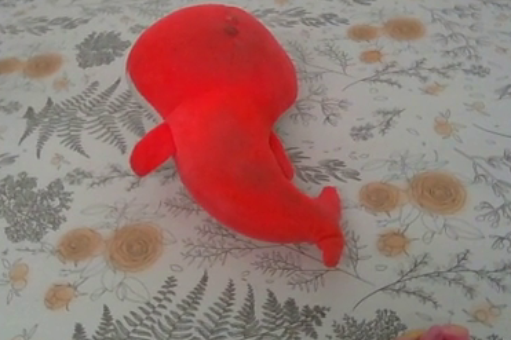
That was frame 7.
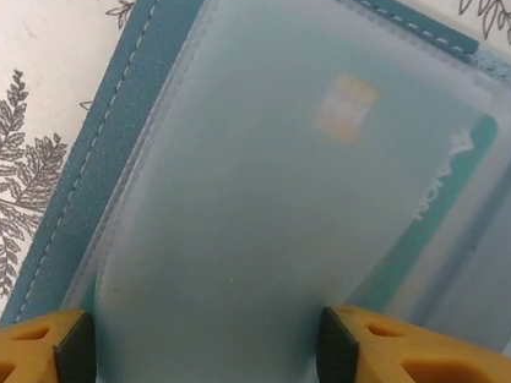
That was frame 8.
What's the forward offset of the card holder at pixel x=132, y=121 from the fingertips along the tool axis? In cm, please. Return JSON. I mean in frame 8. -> {"value_cm": 1.7}
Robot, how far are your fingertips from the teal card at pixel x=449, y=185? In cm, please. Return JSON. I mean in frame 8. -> {"value_cm": 5.3}
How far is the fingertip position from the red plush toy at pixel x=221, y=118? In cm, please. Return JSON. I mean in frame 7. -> {"value_cm": 27.1}
